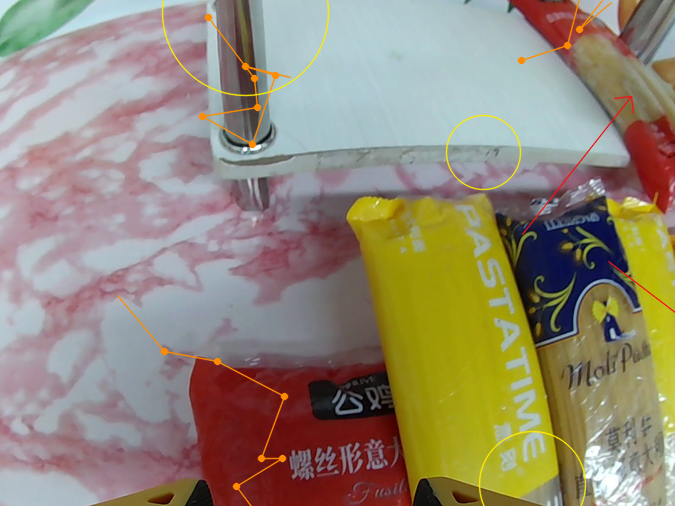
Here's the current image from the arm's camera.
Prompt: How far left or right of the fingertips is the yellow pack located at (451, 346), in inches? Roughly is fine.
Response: right: 3

